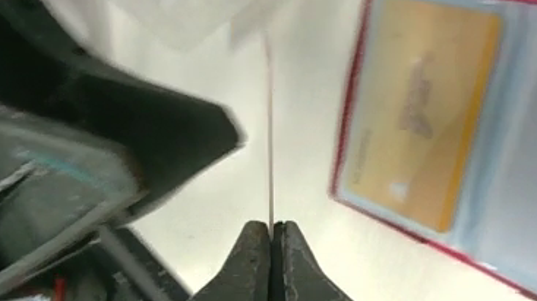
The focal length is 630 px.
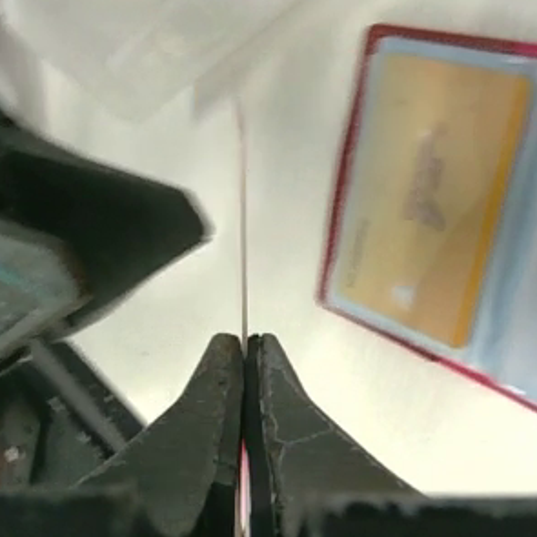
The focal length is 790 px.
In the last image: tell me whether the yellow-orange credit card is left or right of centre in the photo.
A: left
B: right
B
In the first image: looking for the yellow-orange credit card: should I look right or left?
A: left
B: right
B
